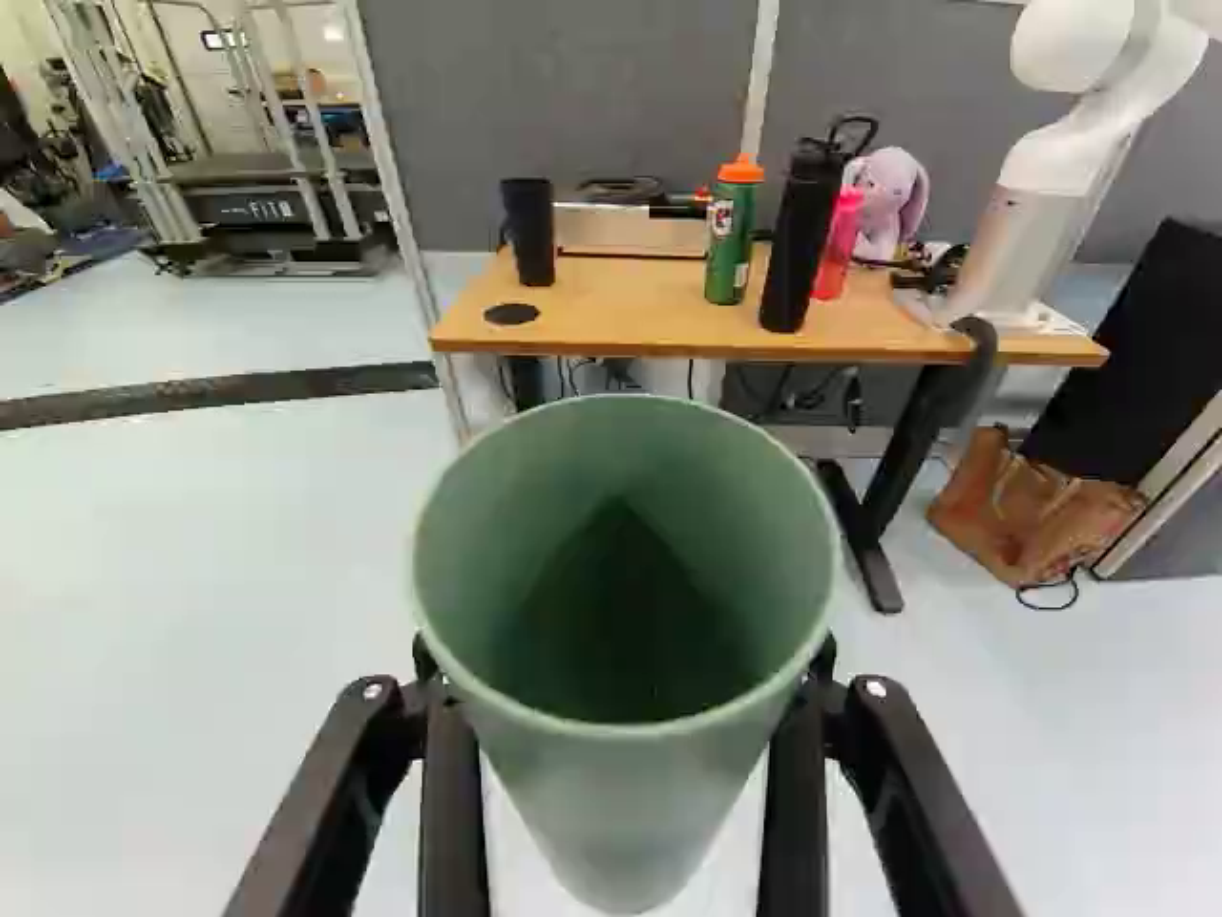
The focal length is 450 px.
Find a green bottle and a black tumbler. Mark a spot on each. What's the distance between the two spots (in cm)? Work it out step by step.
Green bottle: pixel (732, 209), depth: about 70.6 cm
Black tumbler: pixel (527, 195), depth: about 76.0 cm
Offset in the image plane: about 33.5 cm
Depth offset = 76.0 - 70.6 = 5.4 cm
Straight-line distance = sqrt(offset in the image plane^2 + depth offset^2) = sqrt(33.5^2 + 5.4^2) = 33.9 cm
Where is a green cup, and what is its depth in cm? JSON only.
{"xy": [631, 553], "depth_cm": 14.4}
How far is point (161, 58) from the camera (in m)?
4.438
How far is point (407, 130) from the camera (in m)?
1.037
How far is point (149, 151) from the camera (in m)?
2.596
